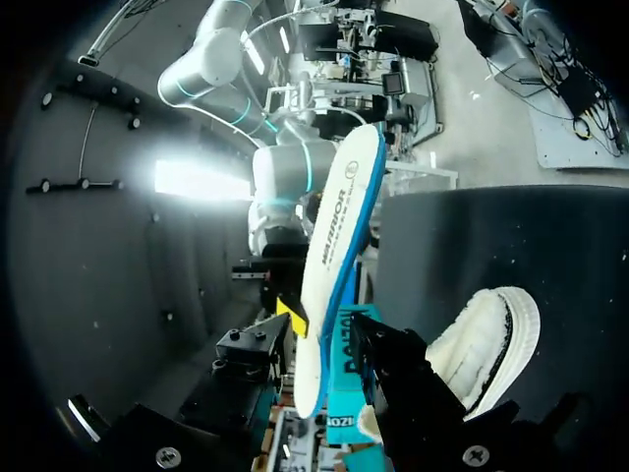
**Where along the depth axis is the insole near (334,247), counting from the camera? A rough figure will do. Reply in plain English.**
Approximately 5 inches.

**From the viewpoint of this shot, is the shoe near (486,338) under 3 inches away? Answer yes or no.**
no

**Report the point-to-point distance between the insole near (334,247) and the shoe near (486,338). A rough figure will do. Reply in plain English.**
roughly 8 inches

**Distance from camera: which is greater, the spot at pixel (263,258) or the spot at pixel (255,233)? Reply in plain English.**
I think the spot at pixel (255,233).

